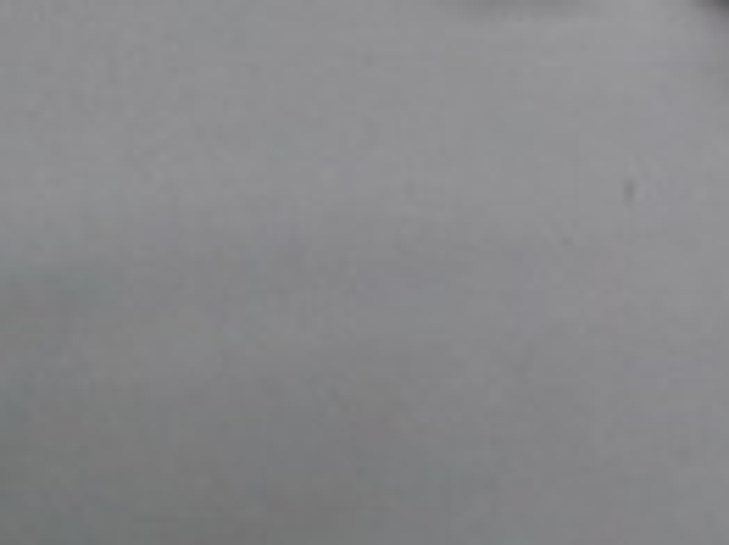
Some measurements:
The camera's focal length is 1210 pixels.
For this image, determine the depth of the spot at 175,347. Maybe 15.0 centimetres.
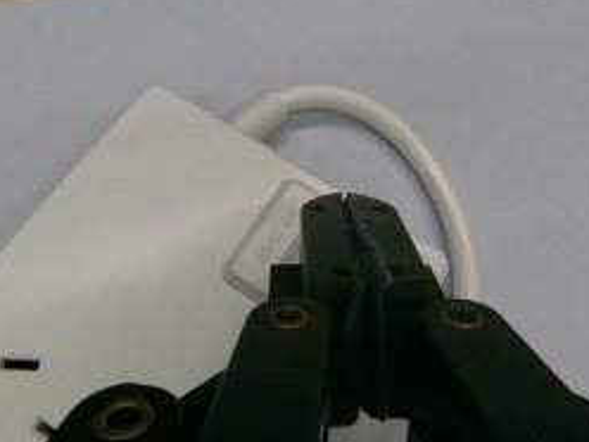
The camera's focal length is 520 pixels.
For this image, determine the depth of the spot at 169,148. Maybe 12.2 centimetres.
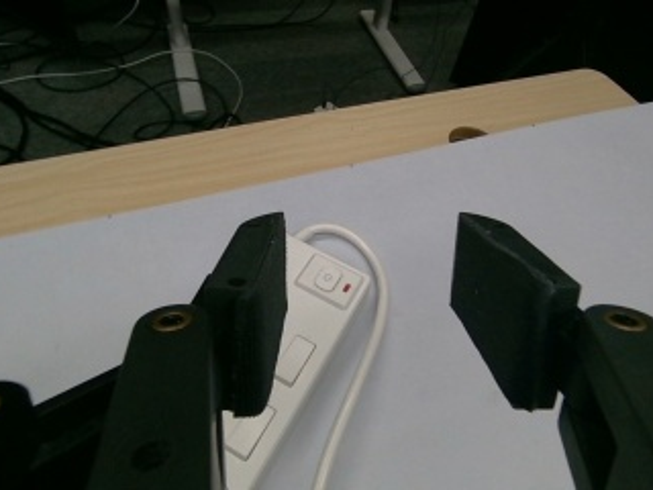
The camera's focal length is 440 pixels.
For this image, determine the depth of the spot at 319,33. Maybe 182.0 centimetres.
